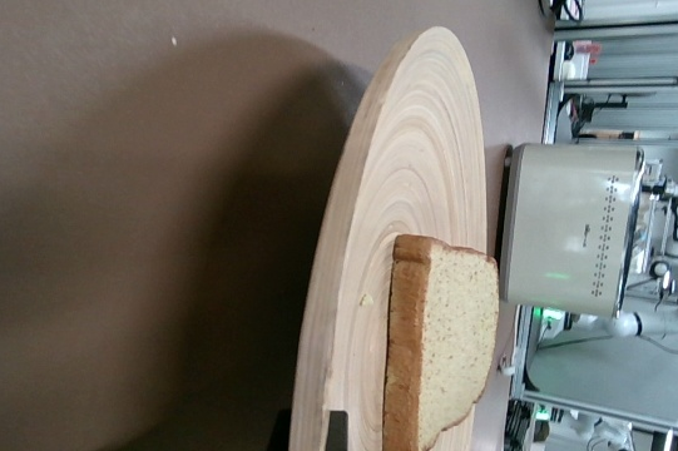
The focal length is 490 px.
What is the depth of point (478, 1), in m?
0.47
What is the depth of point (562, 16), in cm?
115.5
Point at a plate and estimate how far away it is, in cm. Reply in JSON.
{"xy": [401, 176], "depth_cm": 20.9}
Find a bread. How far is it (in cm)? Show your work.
Pixel: (446, 337)
Endpoints: (432, 448), (448, 244)
Span in the image = sqrt((448 - 432)^2 + (448 - 244)^2) = 205 px
Physical span: about 9.6 cm
Distance = focal length * physical span / span in the image = 490 * 9.6 / 205 = 22.9 cm
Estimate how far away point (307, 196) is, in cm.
22.0
